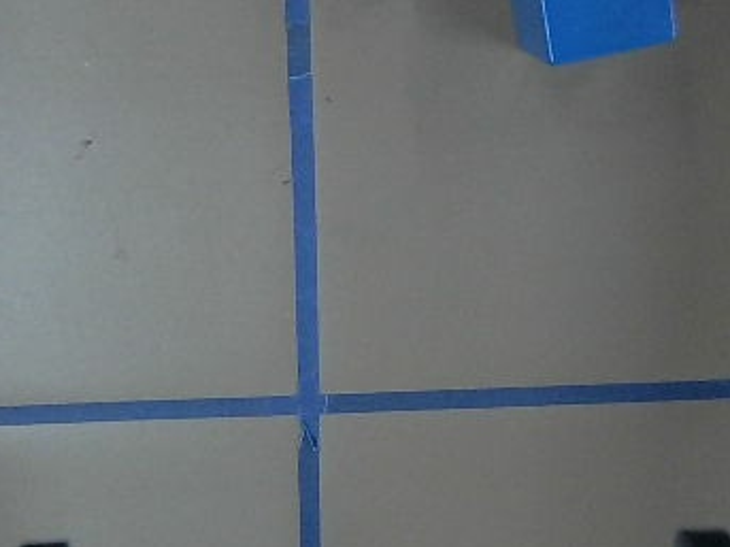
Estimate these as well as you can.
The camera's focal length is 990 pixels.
Which one's further back, the point at (156,211) or the point at (545,526)?
1. the point at (545,526) 2. the point at (156,211)
1
Is the point at (665,73) in front of the point at (671,11), as seen from the camera?
1. No 2. Yes
1
Determine whether the point at (554,411) is located at a distance greater than 20 cm from the camera.
1. Yes 2. No
1
what is distance of the point at (662,316) to the camera
1. 87.4 cm 2. 47.1 cm
2
what is distance between the point at (156,211) and the point at (665,73)
1. 22.9 cm 2. 11.1 cm
1
Estimate depth: the point at (288,479).
1. 29.6 cm 2. 48.4 cm
2
Estimate the distance that separates the point at (288,479) and the point at (671,11).
1. 7.0 cm 2. 13.8 cm 3. 3.6 cm 4. 27.2 cm
4
